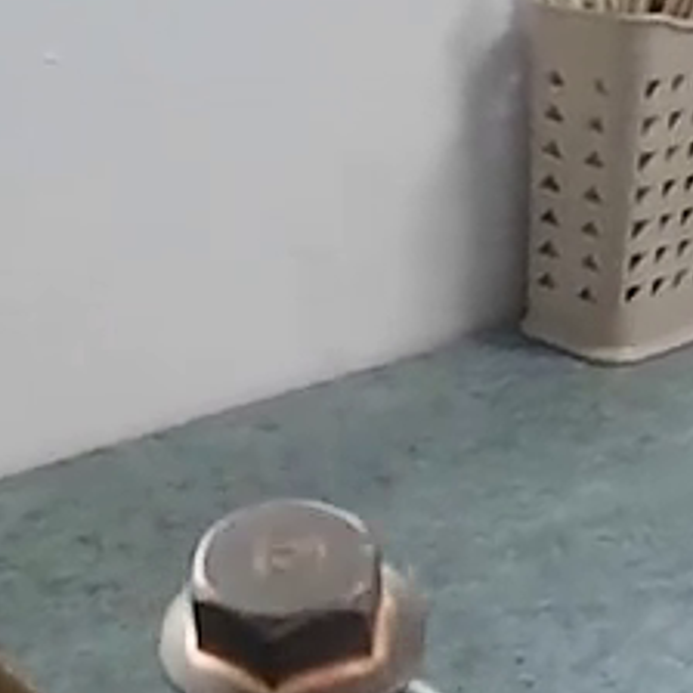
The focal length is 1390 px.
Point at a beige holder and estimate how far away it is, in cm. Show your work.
Location: (669, 143)
Opposite edges: (673, 346), (680, 21)
Size in the image = sqrt((680 - 673)^2 + (346 - 21)^2) = 325 px
Actual size: about 15.3 cm
Depth = focal length * actual size / size in the image = 1390 * 15.3 / 325 = 65.4 cm
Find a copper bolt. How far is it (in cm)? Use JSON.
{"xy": [289, 604], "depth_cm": 10.4}
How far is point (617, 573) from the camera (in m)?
0.487
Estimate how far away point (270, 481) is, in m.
0.552
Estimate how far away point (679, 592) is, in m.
0.477
